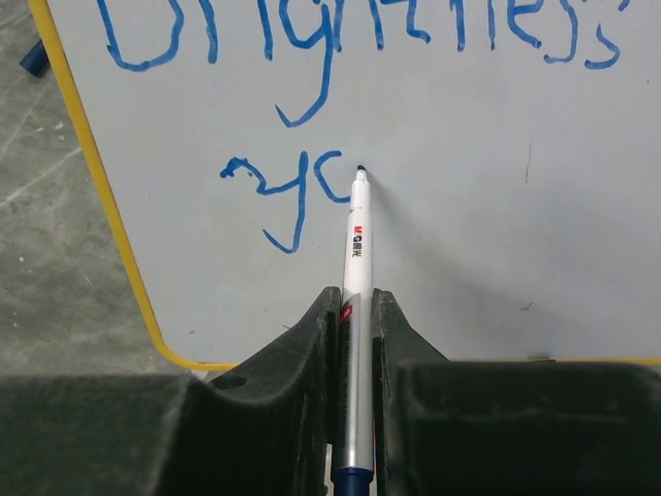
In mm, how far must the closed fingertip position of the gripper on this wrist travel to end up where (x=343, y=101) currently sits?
84

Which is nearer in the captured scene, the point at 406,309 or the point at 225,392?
the point at 225,392

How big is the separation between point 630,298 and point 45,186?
394mm

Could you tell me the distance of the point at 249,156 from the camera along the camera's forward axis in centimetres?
19.7

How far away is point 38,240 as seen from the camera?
0.332 metres

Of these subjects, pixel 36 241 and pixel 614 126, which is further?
pixel 36 241

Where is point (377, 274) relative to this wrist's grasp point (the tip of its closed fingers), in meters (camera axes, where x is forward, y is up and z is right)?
(0.083, 0.004, 0.014)

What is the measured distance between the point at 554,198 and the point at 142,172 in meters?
0.187

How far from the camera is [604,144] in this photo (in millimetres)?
184

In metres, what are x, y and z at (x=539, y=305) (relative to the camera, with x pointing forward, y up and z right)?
(0.240, -0.032, 0.117)

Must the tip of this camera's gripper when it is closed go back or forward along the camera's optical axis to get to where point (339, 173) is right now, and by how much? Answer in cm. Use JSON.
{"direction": "forward", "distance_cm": 5.0}

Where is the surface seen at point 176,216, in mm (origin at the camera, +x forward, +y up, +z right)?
(217, 15, -71)

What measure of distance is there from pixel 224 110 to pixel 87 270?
199mm

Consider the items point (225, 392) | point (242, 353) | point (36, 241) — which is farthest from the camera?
point (36, 241)

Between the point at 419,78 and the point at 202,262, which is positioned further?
the point at 202,262

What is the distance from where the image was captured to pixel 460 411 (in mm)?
33

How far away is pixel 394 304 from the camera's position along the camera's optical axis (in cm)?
13.1

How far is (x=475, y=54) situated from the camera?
0.167m

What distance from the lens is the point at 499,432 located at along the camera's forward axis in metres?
0.031

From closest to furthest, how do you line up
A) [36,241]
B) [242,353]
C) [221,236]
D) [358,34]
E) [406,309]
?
1. [358,34]
2. [221,236]
3. [406,309]
4. [242,353]
5. [36,241]

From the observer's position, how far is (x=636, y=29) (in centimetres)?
15.7

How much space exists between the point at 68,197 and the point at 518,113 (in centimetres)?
31.0

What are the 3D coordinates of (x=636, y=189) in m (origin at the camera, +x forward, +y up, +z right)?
(0.196, 0.028, 0.144)

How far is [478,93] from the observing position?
0.175 meters

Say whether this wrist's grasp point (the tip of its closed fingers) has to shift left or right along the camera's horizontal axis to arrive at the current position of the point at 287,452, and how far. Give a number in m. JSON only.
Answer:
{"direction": "left", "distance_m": 0.016}

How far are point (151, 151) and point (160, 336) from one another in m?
0.114

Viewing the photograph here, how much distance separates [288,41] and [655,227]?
0.636 ft
